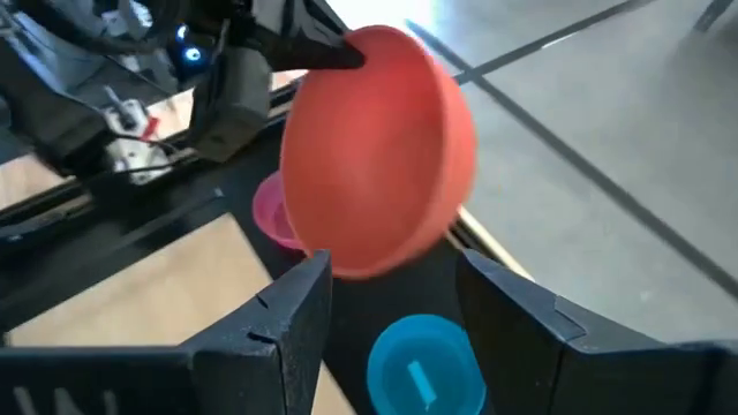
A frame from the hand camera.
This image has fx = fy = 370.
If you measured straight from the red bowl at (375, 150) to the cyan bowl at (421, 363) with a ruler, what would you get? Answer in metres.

About 0.266 m.

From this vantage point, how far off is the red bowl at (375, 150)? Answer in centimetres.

Approximately 28.6 cm.

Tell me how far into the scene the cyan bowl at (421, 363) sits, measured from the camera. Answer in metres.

It's 0.425 m away.

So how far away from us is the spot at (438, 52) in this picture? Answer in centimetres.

It's 225.9 cm away.

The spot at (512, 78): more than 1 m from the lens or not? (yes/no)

Yes.

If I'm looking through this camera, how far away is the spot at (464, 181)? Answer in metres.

Looks like 0.204 m.

